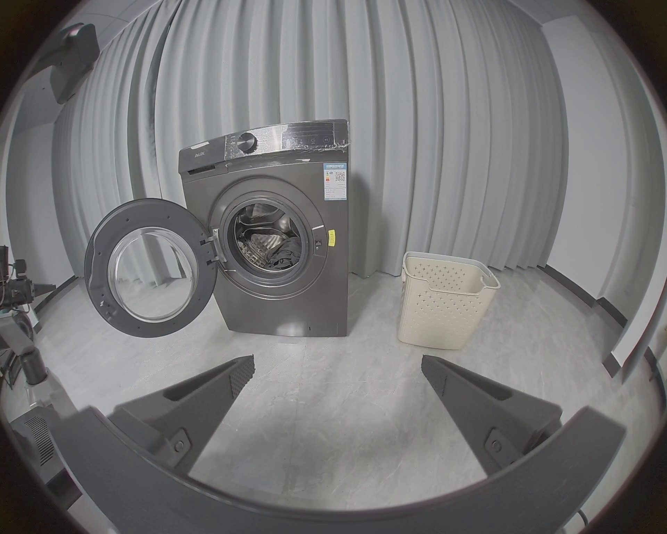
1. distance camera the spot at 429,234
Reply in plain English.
About 114.5 cm.
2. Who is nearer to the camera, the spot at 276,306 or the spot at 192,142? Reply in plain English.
It looks like the spot at 276,306 is nearer.
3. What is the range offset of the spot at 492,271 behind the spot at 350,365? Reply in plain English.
Something like 58.5 cm.
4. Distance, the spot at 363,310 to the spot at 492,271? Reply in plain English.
I get 125.9 cm.
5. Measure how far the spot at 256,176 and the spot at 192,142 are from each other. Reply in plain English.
95.1 cm
